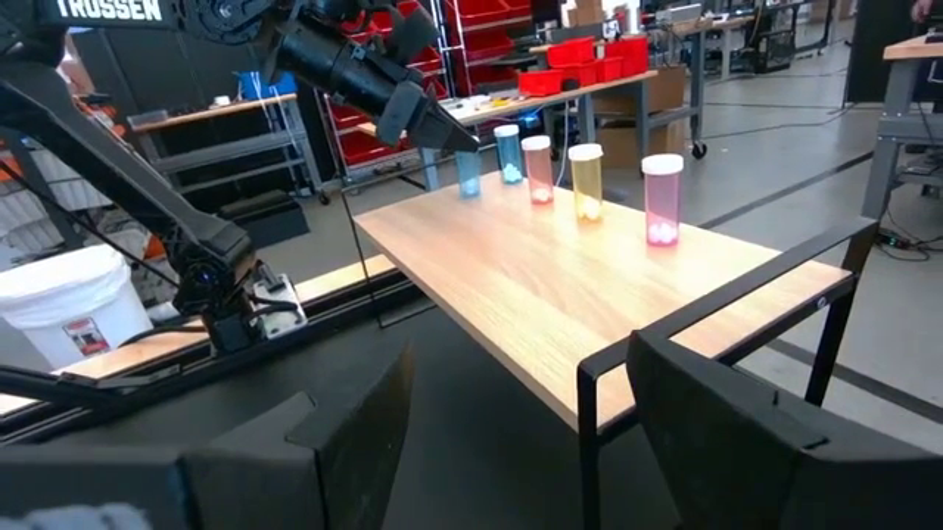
Is the blue bottle near 509,131 within the 22 cm mark from the gripper's fingertips when measured in a straight line? Write 1 for yes and 0 for no.
Answer:
0
In the camera image, which side of the hand is the translucent pink bottle near 663,167 on: right or left?
Answer:
Right.
Is the blue bottle near 509,131 closer to the camera than the translucent pink bottle near 663,167? Answer closer if so, farther if not.
Answer:
Farther.
